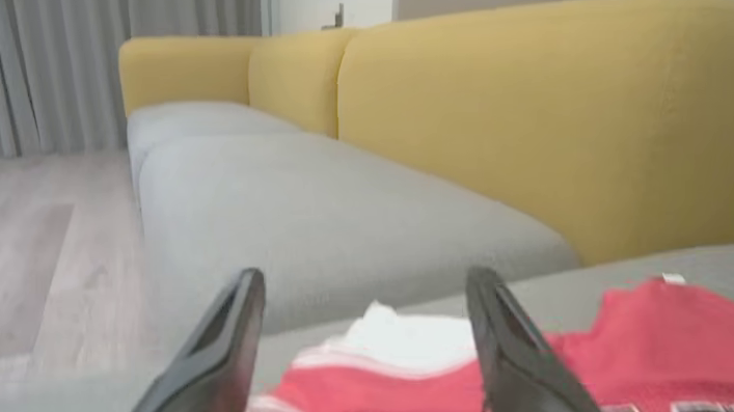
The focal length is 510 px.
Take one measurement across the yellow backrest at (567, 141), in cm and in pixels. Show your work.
Actual span ≈ 42.0 cm
Edges: (554, 3), (578, 252)
Span in the image = √((578 - 554)² + (252 - 3)²) = 250 px
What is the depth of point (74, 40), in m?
3.043
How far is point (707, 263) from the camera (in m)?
0.567
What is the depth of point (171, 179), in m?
1.035
